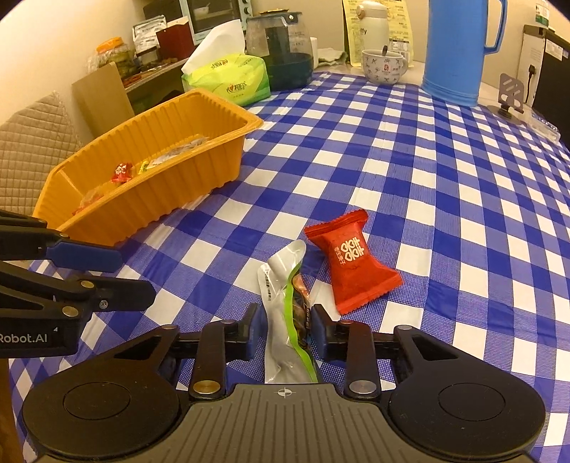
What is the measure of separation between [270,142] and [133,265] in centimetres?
21.8

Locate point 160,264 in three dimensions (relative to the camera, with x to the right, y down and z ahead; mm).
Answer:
(-108, 15, 217)

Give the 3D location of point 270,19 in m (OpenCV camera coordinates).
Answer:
(-0.022, -0.394, 0.337)

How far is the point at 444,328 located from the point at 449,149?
0.25 m

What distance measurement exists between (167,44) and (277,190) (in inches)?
35.91

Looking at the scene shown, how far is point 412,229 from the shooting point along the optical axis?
20.9 cm

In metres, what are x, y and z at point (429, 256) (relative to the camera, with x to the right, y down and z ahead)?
(0.116, 0.008, 0.191)

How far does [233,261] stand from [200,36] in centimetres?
112.2

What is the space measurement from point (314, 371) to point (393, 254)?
11.7 centimetres

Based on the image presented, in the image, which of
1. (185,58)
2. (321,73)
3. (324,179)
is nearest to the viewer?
(324,179)

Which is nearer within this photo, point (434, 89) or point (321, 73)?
point (434, 89)

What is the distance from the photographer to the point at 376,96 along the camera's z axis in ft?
1.30

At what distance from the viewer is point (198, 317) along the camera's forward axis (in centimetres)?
18.3

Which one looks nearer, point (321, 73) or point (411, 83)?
point (411, 83)

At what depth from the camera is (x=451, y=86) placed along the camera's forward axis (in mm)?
371

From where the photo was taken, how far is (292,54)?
1.278 feet

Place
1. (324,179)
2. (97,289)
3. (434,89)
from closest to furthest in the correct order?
(97,289) → (324,179) → (434,89)

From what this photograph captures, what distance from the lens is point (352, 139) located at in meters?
0.31

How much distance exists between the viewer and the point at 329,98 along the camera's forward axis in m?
0.40

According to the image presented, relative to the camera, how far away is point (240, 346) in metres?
0.09

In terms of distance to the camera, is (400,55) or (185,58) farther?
(185,58)

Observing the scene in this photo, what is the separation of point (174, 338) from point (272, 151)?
0.27 meters

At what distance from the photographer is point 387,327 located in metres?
0.16
